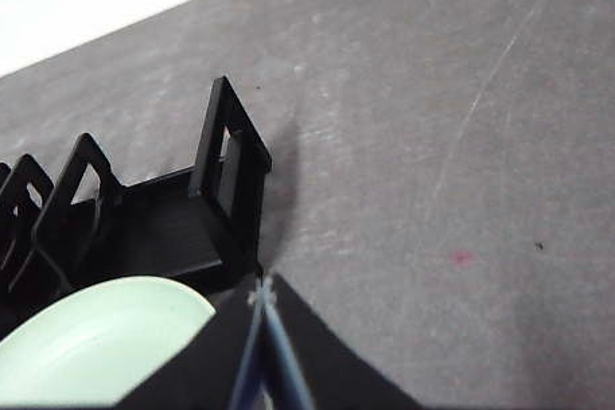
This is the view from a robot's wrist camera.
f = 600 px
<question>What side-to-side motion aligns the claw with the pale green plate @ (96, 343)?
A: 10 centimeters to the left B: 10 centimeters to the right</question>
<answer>A: 10 centimeters to the left</answer>
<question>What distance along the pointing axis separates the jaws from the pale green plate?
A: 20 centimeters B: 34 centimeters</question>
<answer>A: 20 centimeters</answer>
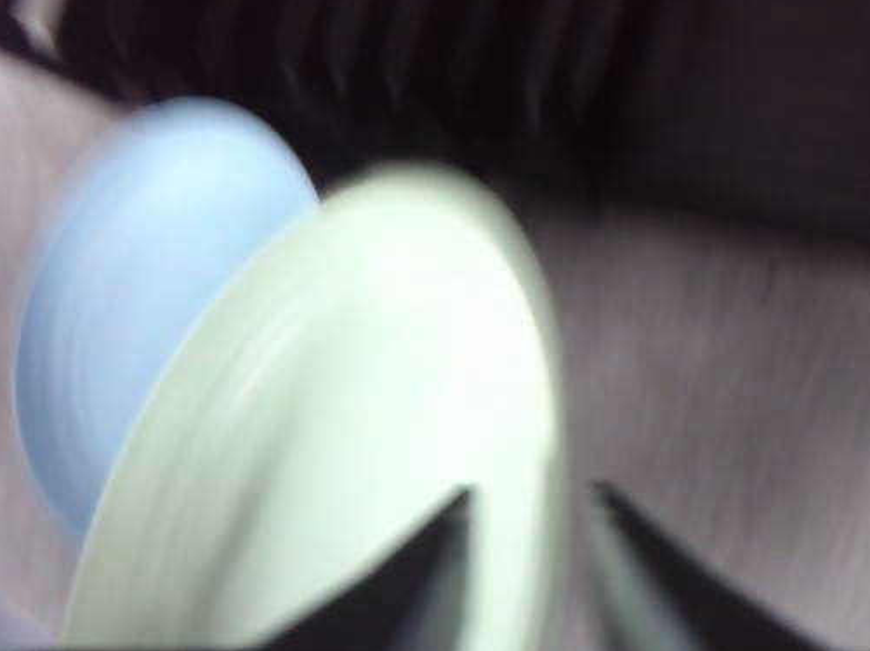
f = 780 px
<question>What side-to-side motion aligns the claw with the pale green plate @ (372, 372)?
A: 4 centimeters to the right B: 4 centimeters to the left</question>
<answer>B: 4 centimeters to the left</answer>
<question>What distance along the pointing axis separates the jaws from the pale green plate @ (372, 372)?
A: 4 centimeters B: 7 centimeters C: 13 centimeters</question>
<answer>B: 7 centimeters</answer>
